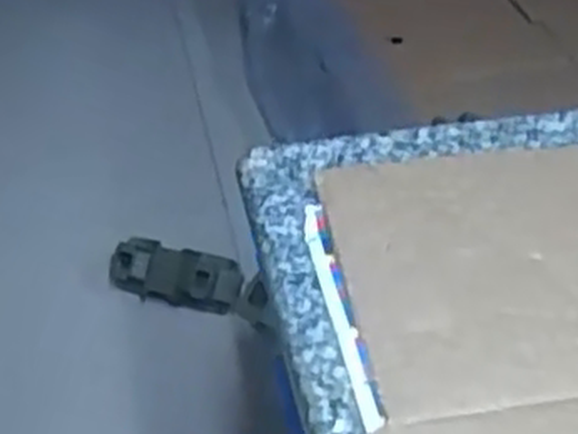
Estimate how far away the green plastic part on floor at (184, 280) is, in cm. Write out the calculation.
Edges: (110, 260), (241, 293)
True size ≈ 18.8 cm
Size in pixels = sqrt((241 - 110)^2 + (293 - 260)^2) = 135 px
Focal length ≈ 960 px
Depth = focal length * true size / size in pixels = 960 * 18.8 / 135 = 133.7 cm
